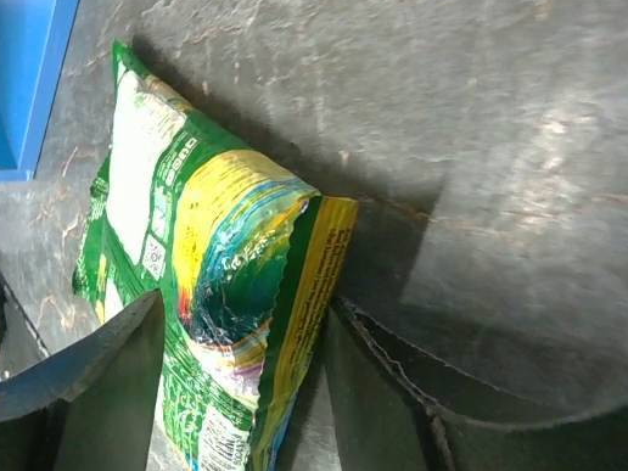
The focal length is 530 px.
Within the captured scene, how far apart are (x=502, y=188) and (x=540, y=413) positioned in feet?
0.176

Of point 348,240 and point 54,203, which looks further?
point 54,203

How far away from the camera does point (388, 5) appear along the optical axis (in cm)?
13.1

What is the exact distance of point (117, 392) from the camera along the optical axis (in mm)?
90

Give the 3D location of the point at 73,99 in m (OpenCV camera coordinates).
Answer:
(-0.138, -0.078, 0.287)

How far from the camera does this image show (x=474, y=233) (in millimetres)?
121

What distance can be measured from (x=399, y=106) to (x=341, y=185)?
0.089 ft

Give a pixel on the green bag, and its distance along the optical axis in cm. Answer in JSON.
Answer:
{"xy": [180, 240], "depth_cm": 15.9}

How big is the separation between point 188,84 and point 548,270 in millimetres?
145

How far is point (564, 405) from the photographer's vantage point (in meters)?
0.111

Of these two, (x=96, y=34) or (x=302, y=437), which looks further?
(x=96, y=34)

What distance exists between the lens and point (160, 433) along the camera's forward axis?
0.247 metres

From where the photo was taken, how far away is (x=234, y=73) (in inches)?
6.96

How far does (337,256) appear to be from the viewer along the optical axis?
0.138 metres

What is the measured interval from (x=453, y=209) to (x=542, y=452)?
82 mm

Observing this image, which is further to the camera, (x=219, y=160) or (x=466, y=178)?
(x=219, y=160)

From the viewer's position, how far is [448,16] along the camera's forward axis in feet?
0.393

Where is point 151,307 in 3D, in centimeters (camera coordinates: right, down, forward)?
(-3.9, 1.7, 12.3)
